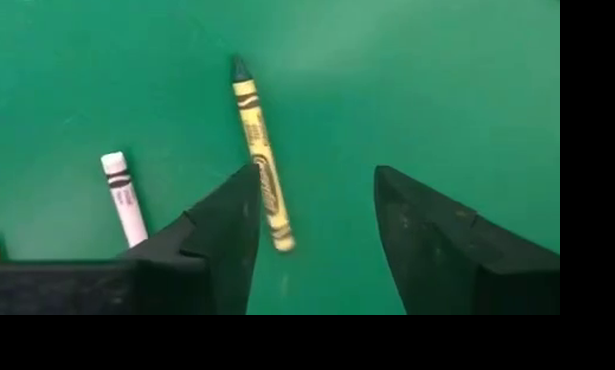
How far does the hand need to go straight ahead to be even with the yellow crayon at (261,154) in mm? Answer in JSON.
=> {"result_mm": 48}
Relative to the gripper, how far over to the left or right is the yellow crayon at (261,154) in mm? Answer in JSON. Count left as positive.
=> {"left_mm": 20}
